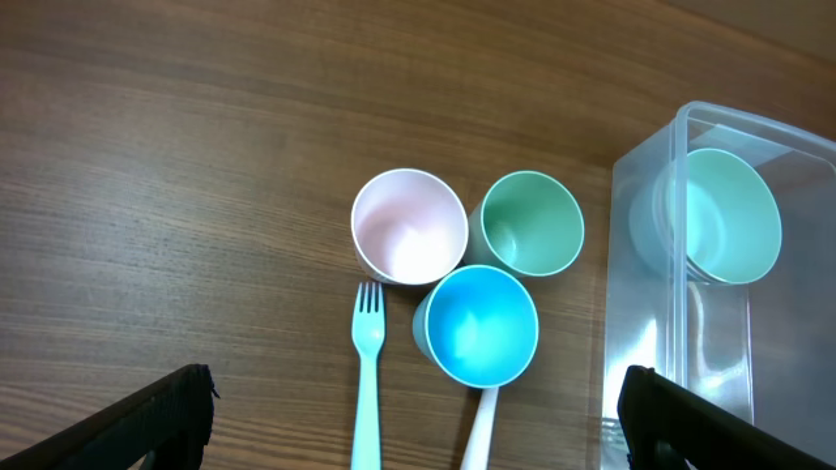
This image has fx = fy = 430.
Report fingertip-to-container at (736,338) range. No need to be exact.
about 445 millimetres
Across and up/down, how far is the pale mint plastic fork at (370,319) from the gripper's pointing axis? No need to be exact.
left by 38 millimetres and down by 130 millimetres
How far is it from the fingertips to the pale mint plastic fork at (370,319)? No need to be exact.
about 238 millimetres
